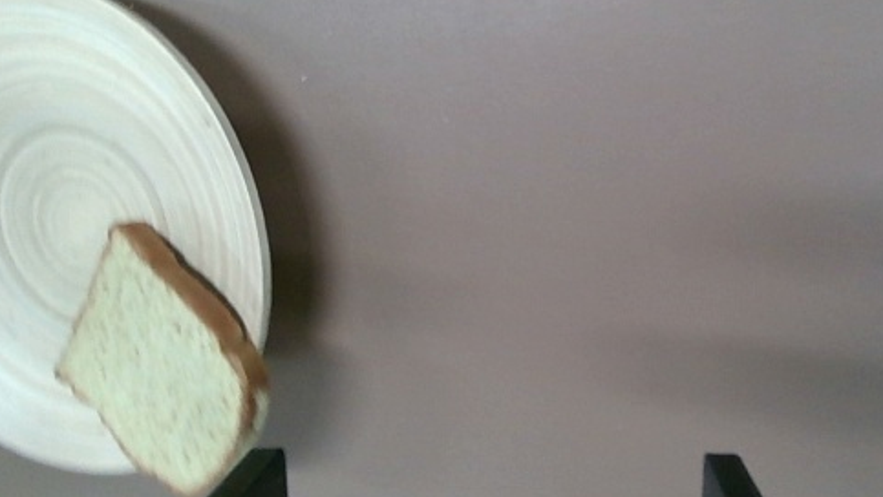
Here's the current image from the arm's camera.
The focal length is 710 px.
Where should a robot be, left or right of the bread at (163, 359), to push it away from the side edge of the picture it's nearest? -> left
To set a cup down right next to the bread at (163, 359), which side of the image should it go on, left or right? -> left
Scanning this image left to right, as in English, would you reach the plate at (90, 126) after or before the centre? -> before
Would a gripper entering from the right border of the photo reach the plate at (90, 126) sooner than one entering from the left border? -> no
